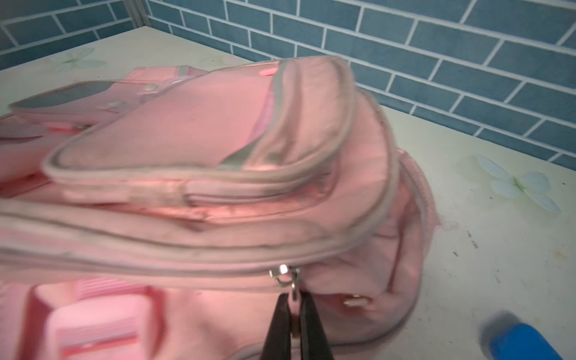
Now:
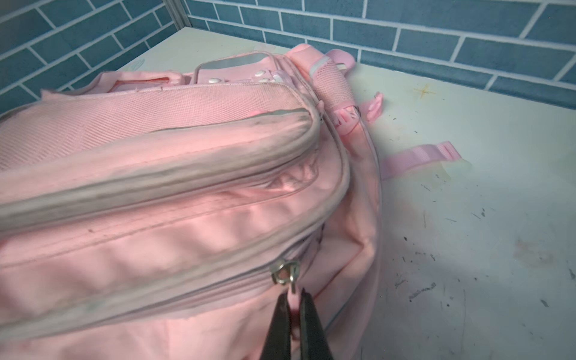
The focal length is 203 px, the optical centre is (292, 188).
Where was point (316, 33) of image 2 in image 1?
[282, 54]
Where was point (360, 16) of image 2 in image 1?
[319, 46]
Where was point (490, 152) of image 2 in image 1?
[414, 154]
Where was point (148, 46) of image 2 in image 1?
[98, 36]
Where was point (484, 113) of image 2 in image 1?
[409, 128]
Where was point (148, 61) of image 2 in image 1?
[100, 50]
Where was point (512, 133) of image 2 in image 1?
[427, 143]
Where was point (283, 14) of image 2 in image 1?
[252, 33]
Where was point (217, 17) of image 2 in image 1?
[182, 23]
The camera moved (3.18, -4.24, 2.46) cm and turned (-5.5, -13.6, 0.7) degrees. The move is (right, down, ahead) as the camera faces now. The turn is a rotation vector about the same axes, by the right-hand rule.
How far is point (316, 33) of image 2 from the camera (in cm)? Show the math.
Same point in image 1: (282, 54)
Lens distortion: small, but non-square pixels can throw off triangulation
Estimated depth ≈ 41.8 cm
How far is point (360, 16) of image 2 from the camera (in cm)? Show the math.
Same point in image 1: (319, 46)
Lens distortion: small, but non-square pixels can throw off triangulation
Estimated depth ≈ 35.3 cm
